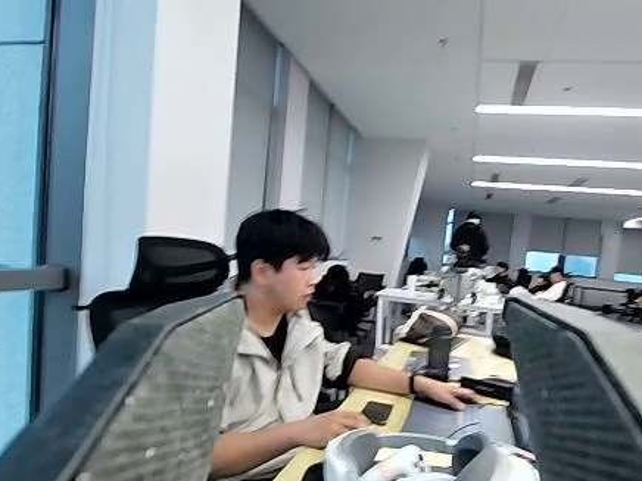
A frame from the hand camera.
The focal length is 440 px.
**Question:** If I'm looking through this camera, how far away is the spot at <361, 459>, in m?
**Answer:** Roughly 0.650 meters

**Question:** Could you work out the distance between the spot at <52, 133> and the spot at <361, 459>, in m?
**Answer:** Roughly 1.524 meters

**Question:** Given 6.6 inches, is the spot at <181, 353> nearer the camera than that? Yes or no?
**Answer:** Yes

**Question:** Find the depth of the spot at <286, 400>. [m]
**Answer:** Roughly 1.110 meters

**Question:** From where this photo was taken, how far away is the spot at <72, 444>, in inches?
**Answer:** Roughly 2.2 inches

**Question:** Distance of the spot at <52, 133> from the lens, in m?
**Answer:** Roughly 1.646 meters

